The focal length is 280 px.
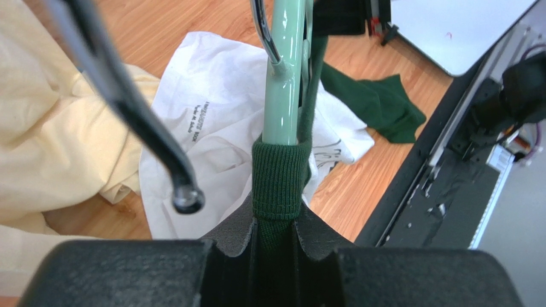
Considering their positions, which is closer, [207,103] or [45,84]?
[45,84]

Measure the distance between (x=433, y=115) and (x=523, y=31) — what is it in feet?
1.081

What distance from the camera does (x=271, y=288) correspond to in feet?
0.302

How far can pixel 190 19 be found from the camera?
0.500 metres

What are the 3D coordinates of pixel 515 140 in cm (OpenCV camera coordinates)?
(45.0, -3.0, 51.6)

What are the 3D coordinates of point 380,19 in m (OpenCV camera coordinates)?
(0.101, -0.133, 0.266)

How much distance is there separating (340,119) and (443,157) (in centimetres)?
22.1

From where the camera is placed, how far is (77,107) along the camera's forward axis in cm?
34.5

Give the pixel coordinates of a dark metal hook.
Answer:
[128, 108]

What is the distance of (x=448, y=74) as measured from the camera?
52.5 cm

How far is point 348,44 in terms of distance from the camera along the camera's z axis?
536 millimetres

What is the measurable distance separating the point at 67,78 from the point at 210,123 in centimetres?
20.6

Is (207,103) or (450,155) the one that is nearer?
(207,103)

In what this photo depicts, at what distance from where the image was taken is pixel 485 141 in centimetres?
49.7

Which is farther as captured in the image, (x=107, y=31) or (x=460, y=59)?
(x=460, y=59)

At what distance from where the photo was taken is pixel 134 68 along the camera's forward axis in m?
0.432

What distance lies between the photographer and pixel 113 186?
351mm

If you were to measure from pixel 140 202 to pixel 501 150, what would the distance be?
24.41 inches
